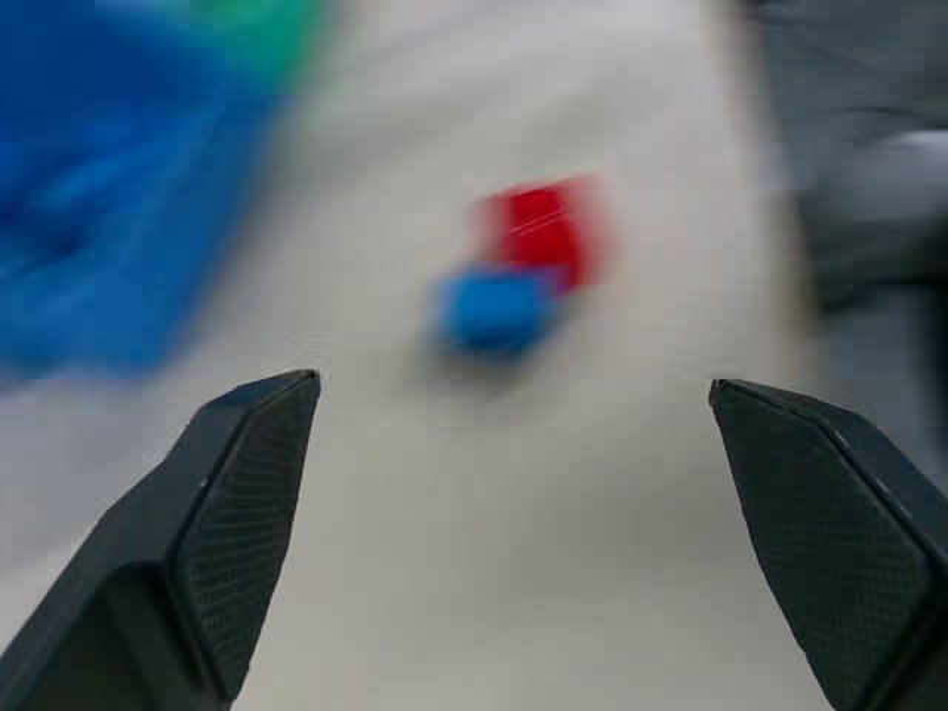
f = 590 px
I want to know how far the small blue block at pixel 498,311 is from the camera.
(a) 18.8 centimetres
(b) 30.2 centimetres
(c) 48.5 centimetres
(a)
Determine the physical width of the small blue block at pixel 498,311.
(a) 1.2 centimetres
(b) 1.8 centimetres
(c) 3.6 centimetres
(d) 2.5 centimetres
(c)
